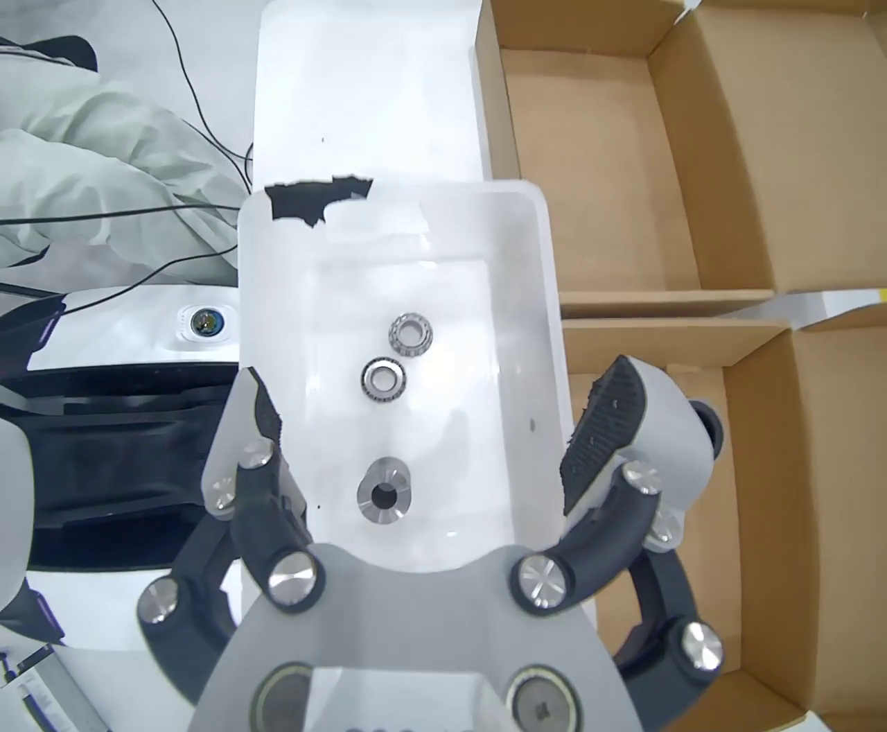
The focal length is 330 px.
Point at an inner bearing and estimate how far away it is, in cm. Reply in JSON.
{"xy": [384, 378], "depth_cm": 28.9}
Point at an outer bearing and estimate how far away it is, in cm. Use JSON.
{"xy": [411, 334], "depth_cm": 29.2}
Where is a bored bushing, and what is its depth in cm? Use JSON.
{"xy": [384, 495], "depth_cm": 23.0}
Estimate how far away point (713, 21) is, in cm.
27.6
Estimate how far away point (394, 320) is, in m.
0.284
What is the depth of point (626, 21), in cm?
30.6
